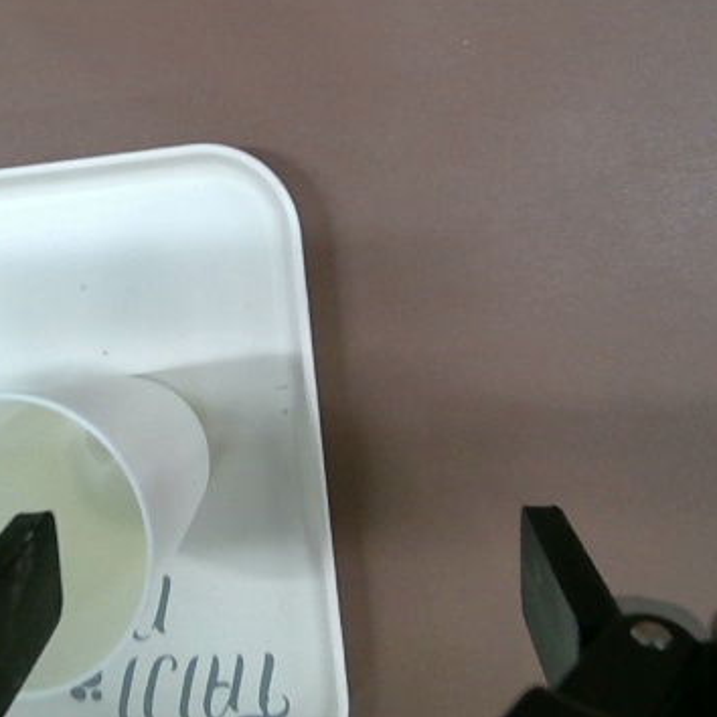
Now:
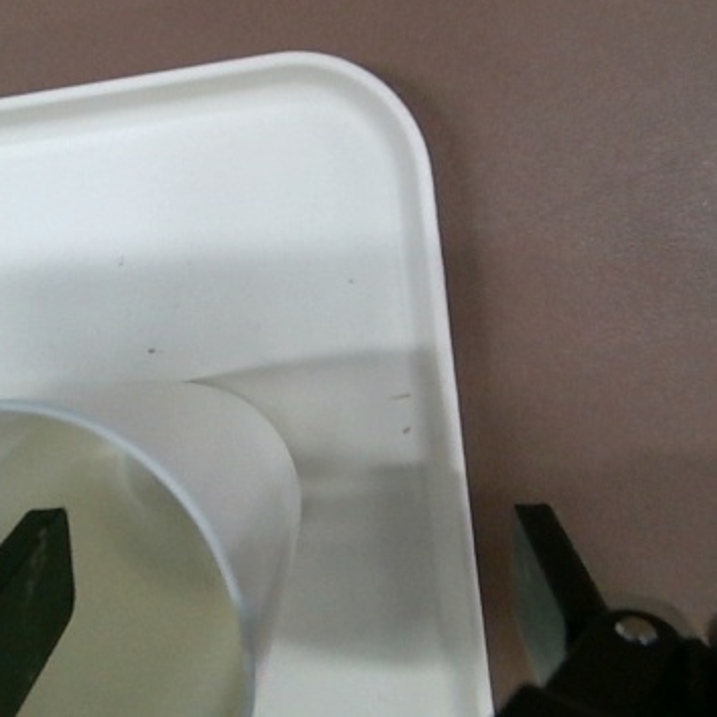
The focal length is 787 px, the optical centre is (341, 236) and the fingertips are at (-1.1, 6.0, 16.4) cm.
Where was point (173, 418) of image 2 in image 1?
[119, 405]
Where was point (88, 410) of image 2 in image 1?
[60, 398]
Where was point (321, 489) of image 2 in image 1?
[224, 453]
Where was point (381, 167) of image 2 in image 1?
[268, 226]
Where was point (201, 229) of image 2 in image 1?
[141, 266]
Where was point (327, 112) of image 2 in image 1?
[230, 185]
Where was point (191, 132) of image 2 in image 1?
[133, 197]
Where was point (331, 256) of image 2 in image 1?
[233, 287]
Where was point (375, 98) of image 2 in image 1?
[262, 178]
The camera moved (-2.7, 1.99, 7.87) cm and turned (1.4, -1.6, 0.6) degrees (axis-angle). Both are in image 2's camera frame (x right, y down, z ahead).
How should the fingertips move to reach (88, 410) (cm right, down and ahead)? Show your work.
Match in image 1: (60, 398)
Lens distortion: small
With the camera's turn undone = (60, 398) rotated by (-1.4, 1.6, -0.6) degrees = (85, 419)
Disparity in y = 419 - 410 = 9 px, too small to triangulate
Estimated depth ≈ 15.5 cm
Right of the camera = (x - centre x) × depth / focal length = (88 - 341) × 15.5 / 787 = -5.0 cm
Down from the camera = (y - centre y) × depth / focal length = (410 - 236) × 15.5 / 787 = 3.4 cm
Offset = (right, down, depth) - fingertips = (-5.0, 3.4, 15.5) - (-1.1, 6.0, 16.4) = (-3.9, -2.6, -0.9) cm
Between the fingers? no
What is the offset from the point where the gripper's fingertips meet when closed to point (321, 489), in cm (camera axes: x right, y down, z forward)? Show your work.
Match in image 1: (224, 453)
Lens distortion: small
With the camera's turn undone = (224, 453) rotated by (-1.4, 1.6, -0.6) degrees = (248, 474)
Disparity in x = 248 - 321 = -73 px
Pixels from centre = 248 - 341 = -93 px
Depth = (focal length × move right - pixels from centre × move ahead) / disparity = (787 × (-2.7) - (-93) × 7.87) / (-73) = (-2124.9 - (-731.91)) / (-73) = -1392.99 / (-73) = 19.1 cm
Right of the camera = (x - centre x) × depth / focal length = (321 - 341) × 19.1 / 787 = -0.5 cm
Down from the camera = (y - centre y) × depth / focal length = (489 - 236) × 19.1 / 787 = 6.1 cm
Offset = (right, down, depth) - fingertips = (-0.5, 6.1, 19.1) - (-1.1, 6.0, 16.4) = (0.6, 0.1, 2.7) cm
Between the fingers? no
